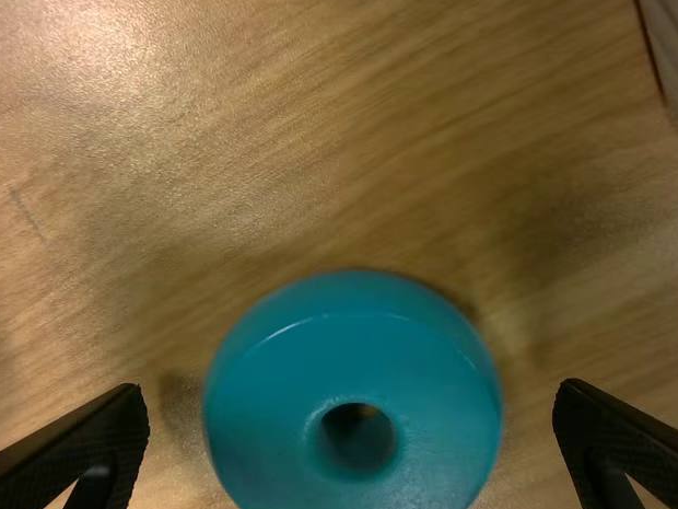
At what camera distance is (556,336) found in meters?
0.099

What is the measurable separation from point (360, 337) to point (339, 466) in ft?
0.100

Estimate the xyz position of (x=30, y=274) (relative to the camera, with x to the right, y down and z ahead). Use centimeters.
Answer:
(-6.8, 0.4, 9.4)

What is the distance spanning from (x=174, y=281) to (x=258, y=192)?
0.028m

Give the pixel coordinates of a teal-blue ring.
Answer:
(285, 390)

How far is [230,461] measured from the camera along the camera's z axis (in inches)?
3.33

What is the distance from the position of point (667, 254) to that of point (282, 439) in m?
0.093

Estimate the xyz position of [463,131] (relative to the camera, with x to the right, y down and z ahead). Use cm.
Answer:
(2.6, -2.5, 8.7)

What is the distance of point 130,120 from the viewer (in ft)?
0.283

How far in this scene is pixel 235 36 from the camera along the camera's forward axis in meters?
0.082

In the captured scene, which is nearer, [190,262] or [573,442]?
[573,442]

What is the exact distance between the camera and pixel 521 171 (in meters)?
0.090

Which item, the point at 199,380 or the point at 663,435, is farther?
the point at 199,380

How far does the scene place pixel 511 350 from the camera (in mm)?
100

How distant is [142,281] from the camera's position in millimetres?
95

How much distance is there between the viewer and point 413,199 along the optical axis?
9.1 cm

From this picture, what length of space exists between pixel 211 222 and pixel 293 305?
27 mm
